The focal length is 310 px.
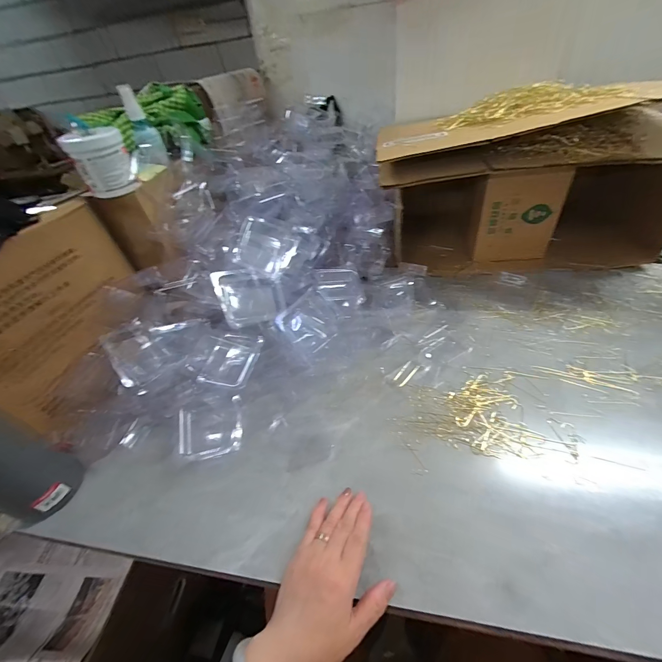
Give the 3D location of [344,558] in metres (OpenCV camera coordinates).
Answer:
(0.014, 0.225, 0.309)

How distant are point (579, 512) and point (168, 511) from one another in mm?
493

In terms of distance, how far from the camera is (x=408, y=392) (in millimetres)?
481

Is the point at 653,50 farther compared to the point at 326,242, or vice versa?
the point at 653,50

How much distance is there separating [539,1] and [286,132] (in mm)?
578

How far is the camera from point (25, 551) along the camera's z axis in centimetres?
75.7

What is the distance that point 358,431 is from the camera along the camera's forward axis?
44.6cm

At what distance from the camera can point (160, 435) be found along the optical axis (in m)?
0.479

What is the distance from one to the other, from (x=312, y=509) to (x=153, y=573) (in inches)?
23.87

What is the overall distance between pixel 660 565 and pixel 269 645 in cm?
37.9

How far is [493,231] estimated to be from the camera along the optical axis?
0.661 meters

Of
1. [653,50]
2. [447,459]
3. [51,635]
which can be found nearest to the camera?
[447,459]

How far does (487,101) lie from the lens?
615mm

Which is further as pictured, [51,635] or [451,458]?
[51,635]

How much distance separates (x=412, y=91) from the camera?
75.1cm

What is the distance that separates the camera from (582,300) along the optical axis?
581mm

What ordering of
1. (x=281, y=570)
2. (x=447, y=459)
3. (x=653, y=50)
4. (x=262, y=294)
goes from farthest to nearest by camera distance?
(x=653, y=50) > (x=262, y=294) > (x=447, y=459) > (x=281, y=570)

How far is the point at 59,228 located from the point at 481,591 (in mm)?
716

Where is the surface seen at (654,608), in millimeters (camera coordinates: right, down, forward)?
(294, 253, 285)

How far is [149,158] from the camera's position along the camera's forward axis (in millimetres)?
536

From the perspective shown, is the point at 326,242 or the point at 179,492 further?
the point at 326,242

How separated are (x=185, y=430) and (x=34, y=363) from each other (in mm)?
236

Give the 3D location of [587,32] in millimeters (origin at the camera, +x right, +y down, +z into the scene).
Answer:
(563, -657, 687)
